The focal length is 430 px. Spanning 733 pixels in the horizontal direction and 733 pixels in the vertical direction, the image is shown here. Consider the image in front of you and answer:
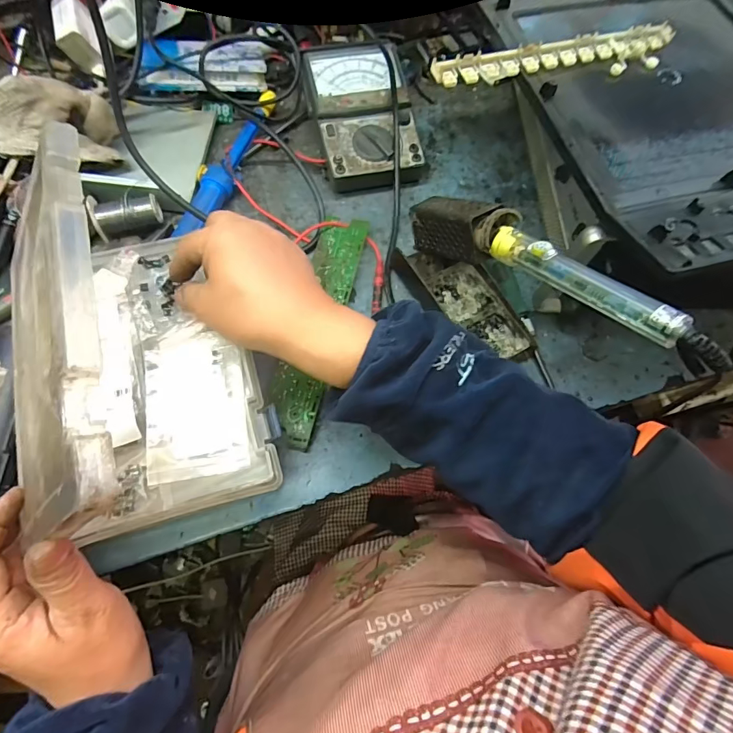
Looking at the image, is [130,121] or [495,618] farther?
[130,121]

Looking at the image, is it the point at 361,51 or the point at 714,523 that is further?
the point at 361,51

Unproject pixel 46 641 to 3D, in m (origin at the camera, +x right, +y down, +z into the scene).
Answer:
(-0.183, 0.157, 0.248)

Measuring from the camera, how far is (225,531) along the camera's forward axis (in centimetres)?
36.0

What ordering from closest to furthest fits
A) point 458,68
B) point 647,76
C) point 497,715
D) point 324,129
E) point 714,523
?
point 497,715
point 714,523
point 458,68
point 647,76
point 324,129

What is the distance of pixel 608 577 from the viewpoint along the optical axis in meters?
0.252

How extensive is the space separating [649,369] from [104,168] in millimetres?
629

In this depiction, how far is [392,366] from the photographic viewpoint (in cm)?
27.0

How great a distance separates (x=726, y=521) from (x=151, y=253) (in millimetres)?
443

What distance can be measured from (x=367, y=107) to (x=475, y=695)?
53.9 centimetres

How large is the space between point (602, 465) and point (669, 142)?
28.2cm

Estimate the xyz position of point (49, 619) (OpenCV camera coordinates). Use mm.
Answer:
(-185, 147, 252)

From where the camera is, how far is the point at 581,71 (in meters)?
0.384

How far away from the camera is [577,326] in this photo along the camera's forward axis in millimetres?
456

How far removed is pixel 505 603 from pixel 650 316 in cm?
19.3

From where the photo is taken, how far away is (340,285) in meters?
0.443

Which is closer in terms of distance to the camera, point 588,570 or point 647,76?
point 588,570

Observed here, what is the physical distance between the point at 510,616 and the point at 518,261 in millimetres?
240

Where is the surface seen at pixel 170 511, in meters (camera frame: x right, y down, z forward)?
(-0.138, 0.102, 0.304)

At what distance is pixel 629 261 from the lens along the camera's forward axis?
0.316 meters

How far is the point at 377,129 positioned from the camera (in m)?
0.492

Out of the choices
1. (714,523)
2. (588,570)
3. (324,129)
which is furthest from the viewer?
(324,129)

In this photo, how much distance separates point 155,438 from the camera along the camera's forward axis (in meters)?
0.314
